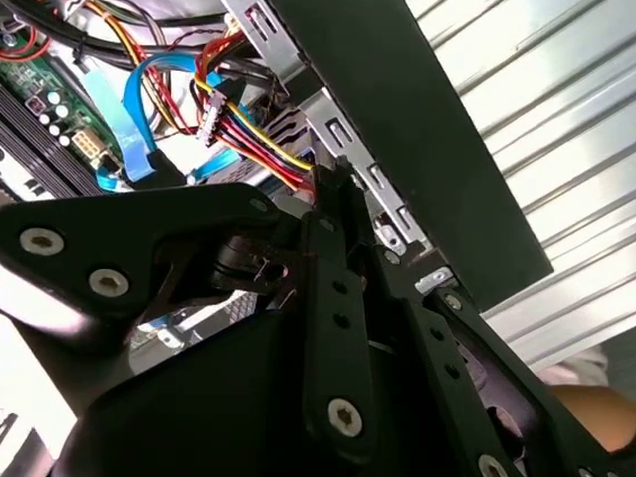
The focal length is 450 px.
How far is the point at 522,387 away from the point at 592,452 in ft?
0.055

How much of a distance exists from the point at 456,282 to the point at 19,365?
171 millimetres

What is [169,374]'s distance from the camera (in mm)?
66

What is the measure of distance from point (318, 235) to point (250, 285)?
21 mm

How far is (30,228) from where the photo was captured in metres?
0.070

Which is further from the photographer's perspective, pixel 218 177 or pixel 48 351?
pixel 218 177

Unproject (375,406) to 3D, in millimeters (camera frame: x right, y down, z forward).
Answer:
(9, 26, 69)

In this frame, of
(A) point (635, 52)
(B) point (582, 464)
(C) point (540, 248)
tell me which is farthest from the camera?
(A) point (635, 52)

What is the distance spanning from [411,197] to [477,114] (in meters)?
0.200

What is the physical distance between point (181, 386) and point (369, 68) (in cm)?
12.5

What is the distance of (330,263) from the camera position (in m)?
0.099

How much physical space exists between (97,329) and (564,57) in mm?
361

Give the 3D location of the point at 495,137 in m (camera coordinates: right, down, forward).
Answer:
(0.138, -0.078, 0.349)

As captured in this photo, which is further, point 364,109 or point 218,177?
point 218,177

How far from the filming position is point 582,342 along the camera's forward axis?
44.4 centimetres

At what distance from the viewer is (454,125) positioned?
0.163 m

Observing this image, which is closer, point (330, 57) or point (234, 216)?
point (234, 216)

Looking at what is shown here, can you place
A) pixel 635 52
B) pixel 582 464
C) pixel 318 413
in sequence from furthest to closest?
pixel 635 52
pixel 582 464
pixel 318 413

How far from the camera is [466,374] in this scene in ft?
0.291

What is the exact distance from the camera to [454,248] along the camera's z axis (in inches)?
7.39

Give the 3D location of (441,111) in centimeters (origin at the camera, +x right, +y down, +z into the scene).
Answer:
(4.5, -4.6, 16.1)

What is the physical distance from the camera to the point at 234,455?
0.198ft

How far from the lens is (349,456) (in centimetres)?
5.9
